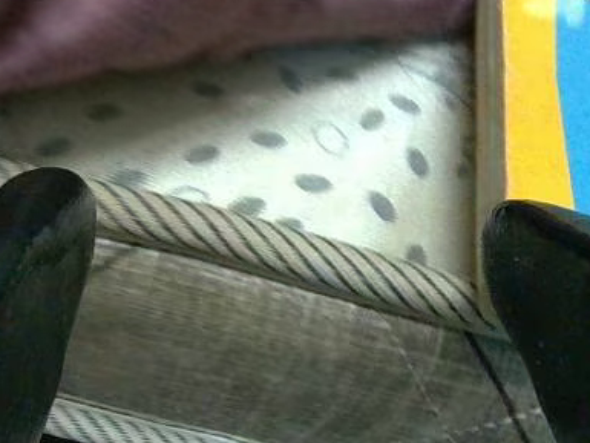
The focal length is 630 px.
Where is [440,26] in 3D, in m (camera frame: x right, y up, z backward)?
(0.041, 0.055, -0.176)

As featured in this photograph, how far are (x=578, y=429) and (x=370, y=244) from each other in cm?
6.9

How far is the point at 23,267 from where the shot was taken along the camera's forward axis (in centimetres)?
6.9

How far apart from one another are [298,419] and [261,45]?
91 mm

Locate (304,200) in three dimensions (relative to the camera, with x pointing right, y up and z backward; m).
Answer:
(0.002, 0.005, -0.147)

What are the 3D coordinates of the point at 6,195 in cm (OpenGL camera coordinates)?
(-3.9, 0.4, -8.3)

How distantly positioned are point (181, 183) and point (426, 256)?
59 mm

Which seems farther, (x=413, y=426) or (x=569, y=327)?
(x=413, y=426)

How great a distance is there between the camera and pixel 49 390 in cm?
8.2

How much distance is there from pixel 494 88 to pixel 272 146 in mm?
55

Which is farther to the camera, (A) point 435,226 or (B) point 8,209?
(A) point 435,226

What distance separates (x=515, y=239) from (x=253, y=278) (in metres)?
0.060

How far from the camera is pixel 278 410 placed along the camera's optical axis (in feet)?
0.514

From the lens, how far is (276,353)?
0.473ft

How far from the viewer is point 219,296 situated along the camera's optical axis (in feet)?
0.453

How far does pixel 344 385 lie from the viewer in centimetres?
14.8

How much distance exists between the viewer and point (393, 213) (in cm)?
15.0

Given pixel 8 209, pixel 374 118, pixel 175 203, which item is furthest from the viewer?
pixel 374 118

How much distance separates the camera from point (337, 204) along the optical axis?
0.486 feet

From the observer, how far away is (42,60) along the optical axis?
105mm

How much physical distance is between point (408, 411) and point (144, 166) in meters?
0.084

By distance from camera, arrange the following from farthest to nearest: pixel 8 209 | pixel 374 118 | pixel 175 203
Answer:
pixel 374 118, pixel 175 203, pixel 8 209
